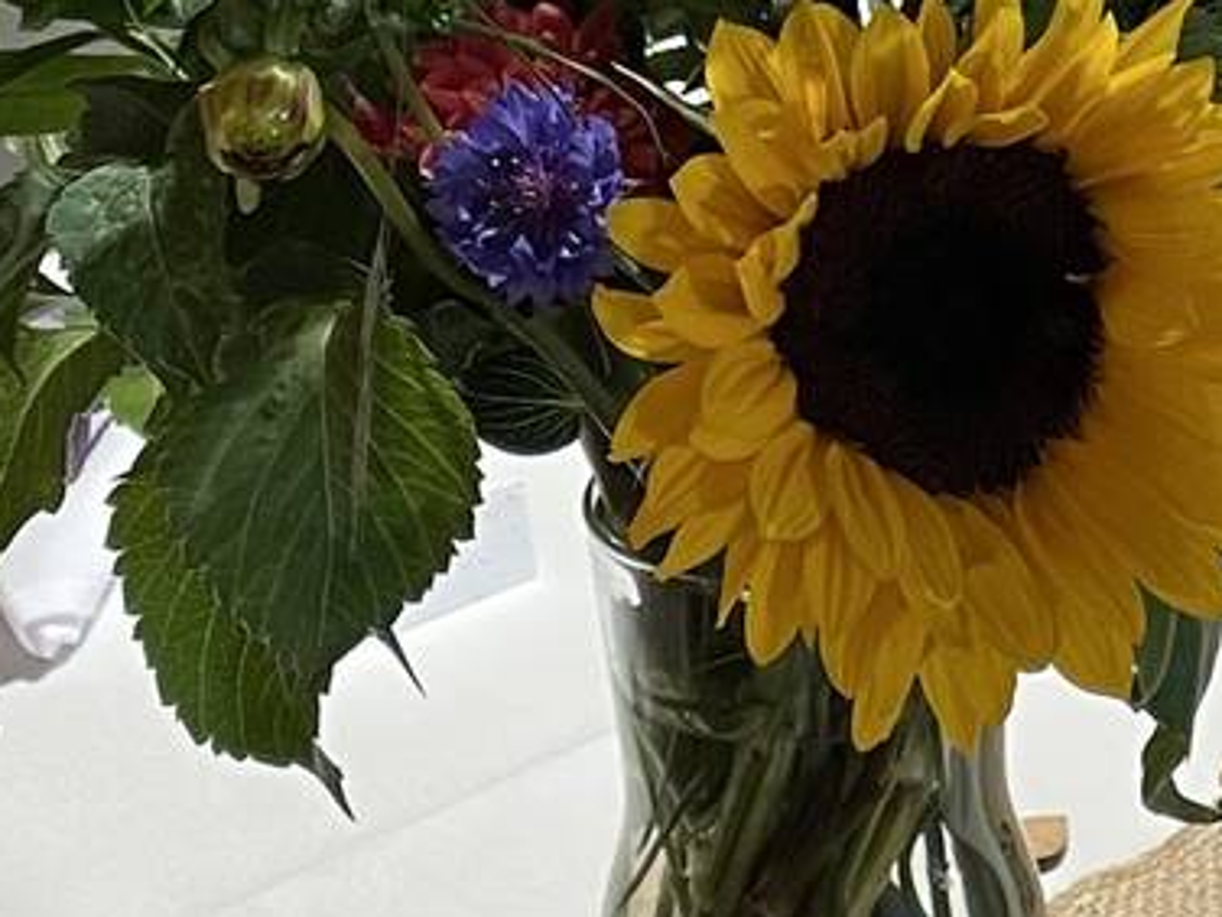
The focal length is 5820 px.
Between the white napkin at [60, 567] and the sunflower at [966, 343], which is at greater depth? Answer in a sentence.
Ranking the white napkin at [60, 567] and the sunflower at [966, 343] by depth, the farther comes out as the white napkin.

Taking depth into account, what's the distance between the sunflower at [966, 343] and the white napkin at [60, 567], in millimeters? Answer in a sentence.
The distance separating the sunflower at [966, 343] and the white napkin at [60, 567] is roughly 540 millimeters.

